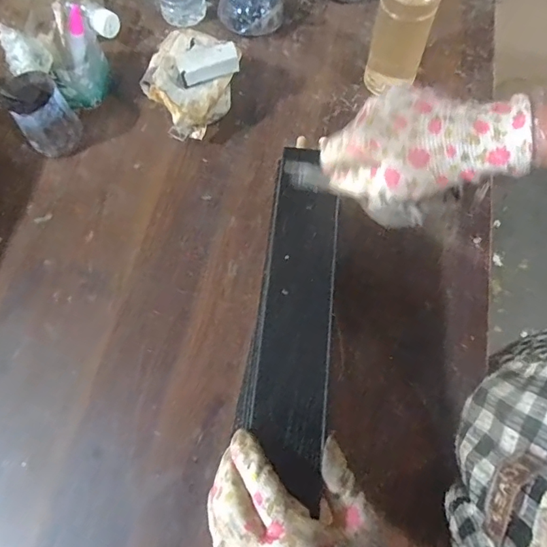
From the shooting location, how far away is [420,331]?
1.529 ft

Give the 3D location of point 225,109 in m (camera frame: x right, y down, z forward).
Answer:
(-0.060, -0.205, 0.565)

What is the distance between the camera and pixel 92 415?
0.44m

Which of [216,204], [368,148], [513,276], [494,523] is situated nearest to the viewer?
[494,523]

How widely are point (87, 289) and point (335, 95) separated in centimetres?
39.1

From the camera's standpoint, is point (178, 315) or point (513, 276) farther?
point (513, 276)

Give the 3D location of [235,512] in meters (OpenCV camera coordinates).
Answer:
(-0.022, 0.139, 0.264)

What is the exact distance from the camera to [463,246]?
1.639 ft

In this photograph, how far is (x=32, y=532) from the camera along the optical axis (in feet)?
1.32

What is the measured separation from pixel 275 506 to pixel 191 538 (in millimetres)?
189

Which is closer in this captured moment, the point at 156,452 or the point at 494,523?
the point at 494,523

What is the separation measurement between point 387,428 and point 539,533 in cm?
21.8

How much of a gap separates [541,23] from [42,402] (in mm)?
1899

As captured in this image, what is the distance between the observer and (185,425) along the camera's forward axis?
43.5 cm

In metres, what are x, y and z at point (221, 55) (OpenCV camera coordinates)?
(-0.057, -0.238, 0.495)

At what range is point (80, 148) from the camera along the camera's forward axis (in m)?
0.56

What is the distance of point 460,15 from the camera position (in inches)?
25.24

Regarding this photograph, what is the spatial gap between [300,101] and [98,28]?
0.934 ft

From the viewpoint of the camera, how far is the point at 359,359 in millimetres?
454

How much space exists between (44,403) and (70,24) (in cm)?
40.5

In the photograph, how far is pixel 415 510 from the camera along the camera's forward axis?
39.9 cm

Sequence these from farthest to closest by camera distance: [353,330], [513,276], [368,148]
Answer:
[513,276] → [353,330] → [368,148]

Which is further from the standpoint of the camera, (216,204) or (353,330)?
(216,204)
